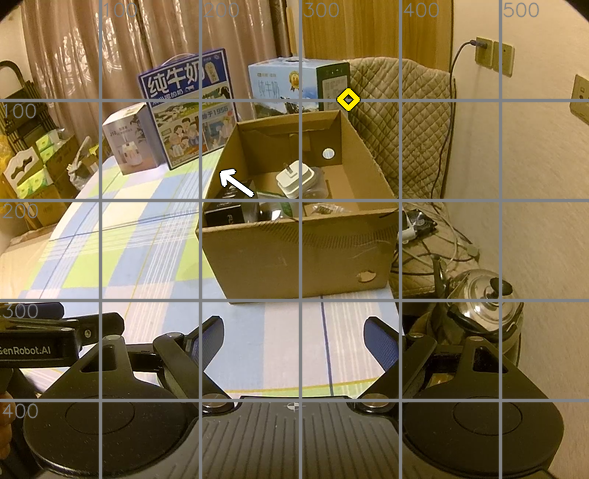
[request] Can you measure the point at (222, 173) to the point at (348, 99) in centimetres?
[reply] Roughly 44.8 cm.
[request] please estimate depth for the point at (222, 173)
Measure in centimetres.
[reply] 38.5 cm.
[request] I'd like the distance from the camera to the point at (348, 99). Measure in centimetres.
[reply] Maybe 62.7 cm.
